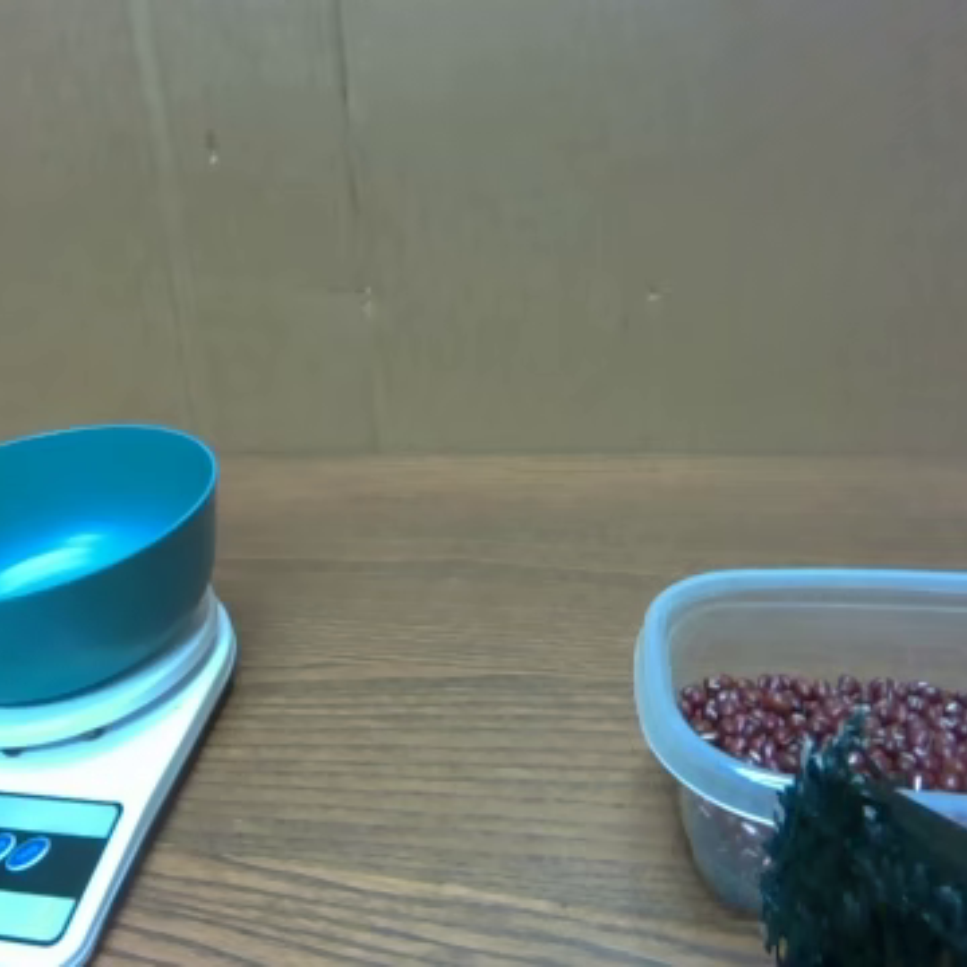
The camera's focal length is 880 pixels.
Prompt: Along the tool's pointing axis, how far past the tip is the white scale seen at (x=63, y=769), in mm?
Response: About 191 mm, forward only.

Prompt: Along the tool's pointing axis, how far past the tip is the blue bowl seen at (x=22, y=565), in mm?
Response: About 317 mm, forward only.

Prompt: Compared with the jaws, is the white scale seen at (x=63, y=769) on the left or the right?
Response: Hmm, left.

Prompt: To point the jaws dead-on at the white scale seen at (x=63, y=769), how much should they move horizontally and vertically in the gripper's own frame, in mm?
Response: It's 119 mm to the left and 174 mm down in the gripper's frame.

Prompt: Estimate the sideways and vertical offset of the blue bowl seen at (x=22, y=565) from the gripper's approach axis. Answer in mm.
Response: The sideways and vertical offset from the gripper's axis to the blue bowl seen at (x=22, y=565) is 178 mm to the left and 155 mm down.

